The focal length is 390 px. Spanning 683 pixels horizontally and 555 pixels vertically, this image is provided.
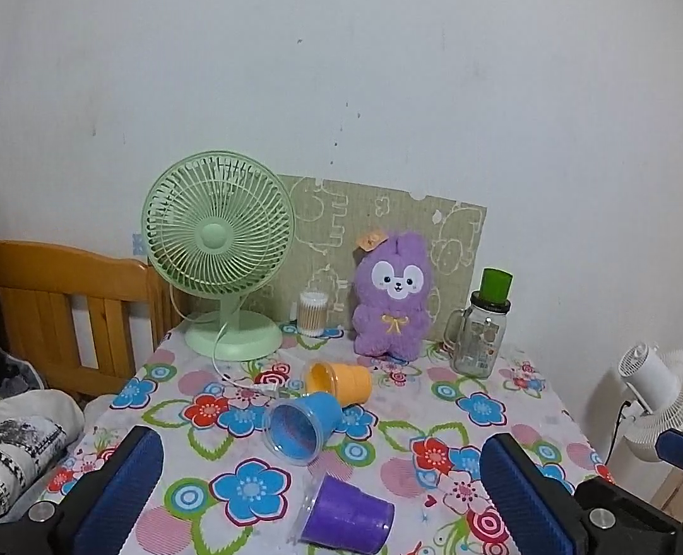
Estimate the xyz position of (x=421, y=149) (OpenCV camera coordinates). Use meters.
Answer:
(0.148, -0.237, 0.683)

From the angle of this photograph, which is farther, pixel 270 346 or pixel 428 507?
pixel 270 346

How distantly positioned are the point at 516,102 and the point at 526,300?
41.1cm

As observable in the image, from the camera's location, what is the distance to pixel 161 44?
603mm

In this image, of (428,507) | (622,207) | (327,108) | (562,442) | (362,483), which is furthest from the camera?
(622,207)

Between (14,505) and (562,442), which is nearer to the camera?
(14,505)

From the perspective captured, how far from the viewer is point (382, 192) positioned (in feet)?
2.316

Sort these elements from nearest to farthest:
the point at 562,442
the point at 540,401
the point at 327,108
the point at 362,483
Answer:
the point at 362,483 → the point at 562,442 → the point at 540,401 → the point at 327,108

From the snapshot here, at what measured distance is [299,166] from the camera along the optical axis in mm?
690

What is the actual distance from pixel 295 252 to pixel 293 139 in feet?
0.708

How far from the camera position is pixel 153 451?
9.5 cm

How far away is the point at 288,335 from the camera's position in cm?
72.2

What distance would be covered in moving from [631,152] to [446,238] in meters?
0.517

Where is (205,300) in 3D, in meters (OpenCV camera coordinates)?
(-0.278, 0.045, 0.761)

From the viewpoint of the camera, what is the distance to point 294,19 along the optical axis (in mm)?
604

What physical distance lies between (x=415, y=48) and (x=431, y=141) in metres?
0.183

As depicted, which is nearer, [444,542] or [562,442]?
[444,542]

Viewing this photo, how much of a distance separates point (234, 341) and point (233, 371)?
2.61 inches

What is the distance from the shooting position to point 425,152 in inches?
26.96

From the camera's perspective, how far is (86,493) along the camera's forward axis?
0.212 feet

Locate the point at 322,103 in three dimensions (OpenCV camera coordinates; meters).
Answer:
(-0.030, -0.318, 0.655)

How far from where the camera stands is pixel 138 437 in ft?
0.299

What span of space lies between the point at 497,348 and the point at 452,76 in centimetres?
50.3
